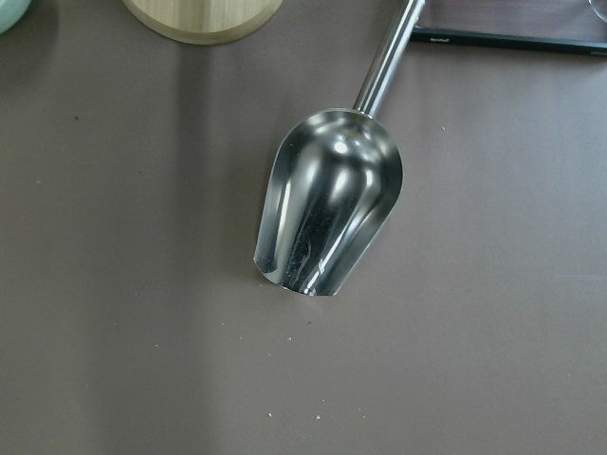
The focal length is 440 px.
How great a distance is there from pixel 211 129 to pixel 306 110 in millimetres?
79

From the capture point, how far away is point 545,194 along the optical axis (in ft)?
1.25

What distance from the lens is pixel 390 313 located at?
36.6 cm

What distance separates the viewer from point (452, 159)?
37.3 centimetres

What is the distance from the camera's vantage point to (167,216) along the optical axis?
351 millimetres

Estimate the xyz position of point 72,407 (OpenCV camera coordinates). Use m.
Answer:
(-0.182, 0.142, 0.342)

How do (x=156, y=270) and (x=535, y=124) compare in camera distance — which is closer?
(x=156, y=270)

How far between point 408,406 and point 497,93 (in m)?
0.28

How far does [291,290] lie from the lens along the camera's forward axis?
14.10 inches

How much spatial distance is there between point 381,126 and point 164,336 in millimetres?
235

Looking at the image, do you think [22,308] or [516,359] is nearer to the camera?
[22,308]

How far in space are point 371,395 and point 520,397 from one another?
130 mm

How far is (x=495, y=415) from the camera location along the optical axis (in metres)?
0.37

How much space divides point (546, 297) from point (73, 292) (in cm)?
39.2

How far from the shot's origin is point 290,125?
0.36 meters

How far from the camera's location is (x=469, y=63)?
375mm

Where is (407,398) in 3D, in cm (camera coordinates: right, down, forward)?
(8.6, 14.4, 36.7)

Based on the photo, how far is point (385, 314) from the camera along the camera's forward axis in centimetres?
36.6

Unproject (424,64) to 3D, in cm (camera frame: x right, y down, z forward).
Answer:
(10.1, -13.7, 37.2)

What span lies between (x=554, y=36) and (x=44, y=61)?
0.42 metres

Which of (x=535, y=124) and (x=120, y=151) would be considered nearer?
(x=120, y=151)
